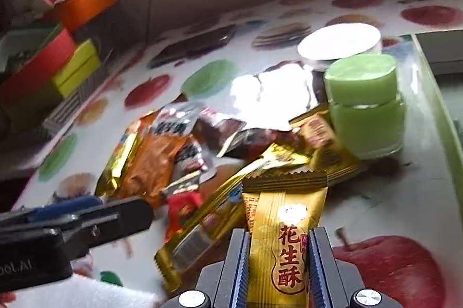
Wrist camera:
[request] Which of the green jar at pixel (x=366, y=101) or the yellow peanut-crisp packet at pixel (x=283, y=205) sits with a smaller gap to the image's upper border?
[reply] the green jar
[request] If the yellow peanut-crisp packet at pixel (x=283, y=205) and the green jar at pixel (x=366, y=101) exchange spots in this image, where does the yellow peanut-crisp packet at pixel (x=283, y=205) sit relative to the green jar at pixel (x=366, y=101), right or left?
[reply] right
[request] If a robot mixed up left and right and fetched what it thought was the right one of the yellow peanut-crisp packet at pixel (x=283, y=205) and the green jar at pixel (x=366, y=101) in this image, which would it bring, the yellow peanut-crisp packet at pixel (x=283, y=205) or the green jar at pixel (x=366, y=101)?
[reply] the yellow peanut-crisp packet
